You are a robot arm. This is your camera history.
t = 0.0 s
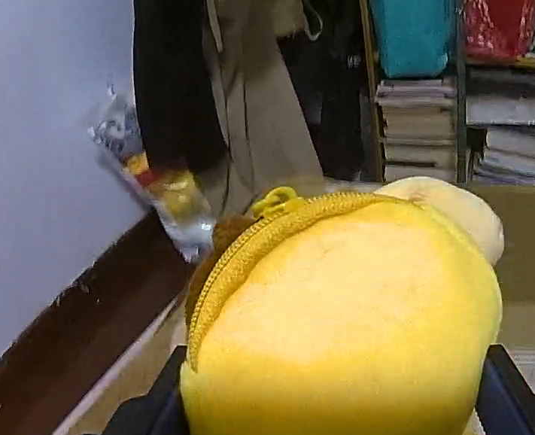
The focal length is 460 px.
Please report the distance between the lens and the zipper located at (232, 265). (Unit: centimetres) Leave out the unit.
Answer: 10.2
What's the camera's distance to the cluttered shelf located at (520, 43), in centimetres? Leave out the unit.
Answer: 84.0
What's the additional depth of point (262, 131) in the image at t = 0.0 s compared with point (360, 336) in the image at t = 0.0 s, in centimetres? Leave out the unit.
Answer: 101.3
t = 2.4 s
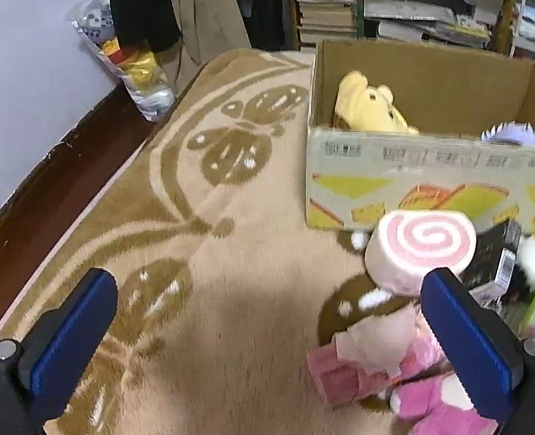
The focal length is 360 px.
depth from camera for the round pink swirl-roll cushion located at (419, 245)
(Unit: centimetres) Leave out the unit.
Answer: 24.1
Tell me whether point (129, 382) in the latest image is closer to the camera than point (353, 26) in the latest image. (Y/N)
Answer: Y
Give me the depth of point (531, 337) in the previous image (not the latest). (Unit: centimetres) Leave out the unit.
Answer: 30.6
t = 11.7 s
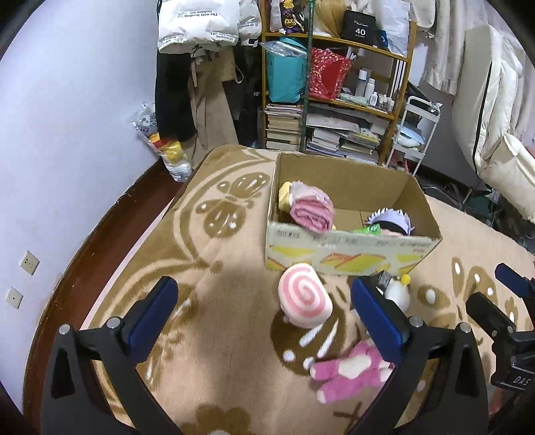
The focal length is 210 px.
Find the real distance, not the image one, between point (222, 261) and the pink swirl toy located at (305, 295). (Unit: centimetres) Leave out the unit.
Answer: 14.6
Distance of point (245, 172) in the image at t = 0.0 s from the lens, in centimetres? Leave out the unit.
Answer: 115.3
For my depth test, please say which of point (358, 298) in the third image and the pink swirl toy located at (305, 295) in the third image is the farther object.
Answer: pink swirl toy located at (305, 295) in the third image
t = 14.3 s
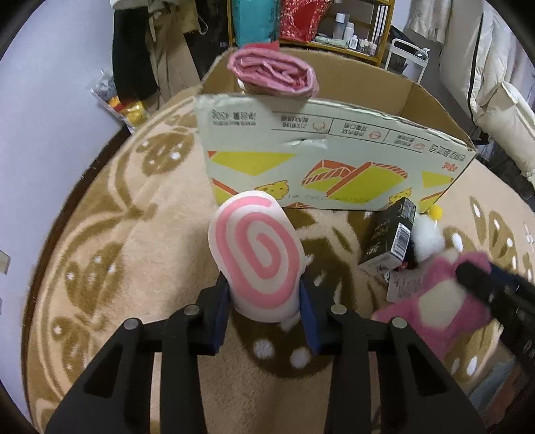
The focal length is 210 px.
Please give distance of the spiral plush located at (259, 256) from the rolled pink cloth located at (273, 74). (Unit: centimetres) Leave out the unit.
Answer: 9.3
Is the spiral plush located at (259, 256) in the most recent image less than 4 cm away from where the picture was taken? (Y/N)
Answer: N
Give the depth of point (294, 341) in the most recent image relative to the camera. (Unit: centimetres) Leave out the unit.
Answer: 14.1
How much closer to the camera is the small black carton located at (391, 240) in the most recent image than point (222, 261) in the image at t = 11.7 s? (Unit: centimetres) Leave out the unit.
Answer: 18.1
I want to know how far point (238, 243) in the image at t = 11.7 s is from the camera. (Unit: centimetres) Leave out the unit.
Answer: 34.0
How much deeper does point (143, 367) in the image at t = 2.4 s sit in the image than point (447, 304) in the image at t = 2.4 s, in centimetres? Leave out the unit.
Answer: 16.9
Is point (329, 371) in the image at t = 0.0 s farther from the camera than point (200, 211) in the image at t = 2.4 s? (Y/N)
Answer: N
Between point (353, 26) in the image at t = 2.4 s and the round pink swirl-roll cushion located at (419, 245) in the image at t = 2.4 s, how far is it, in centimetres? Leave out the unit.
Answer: 92.5
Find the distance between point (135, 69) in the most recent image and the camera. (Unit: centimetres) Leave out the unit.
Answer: 55.3
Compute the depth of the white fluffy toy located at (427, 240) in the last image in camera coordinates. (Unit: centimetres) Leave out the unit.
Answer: 14.2
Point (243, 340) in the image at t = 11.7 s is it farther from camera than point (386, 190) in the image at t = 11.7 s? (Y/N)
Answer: N
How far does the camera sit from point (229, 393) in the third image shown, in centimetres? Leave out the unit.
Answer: 19.1
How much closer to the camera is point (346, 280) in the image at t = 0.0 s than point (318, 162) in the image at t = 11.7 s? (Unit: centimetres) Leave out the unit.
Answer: 21.6
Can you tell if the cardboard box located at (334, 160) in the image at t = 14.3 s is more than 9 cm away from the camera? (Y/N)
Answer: Y
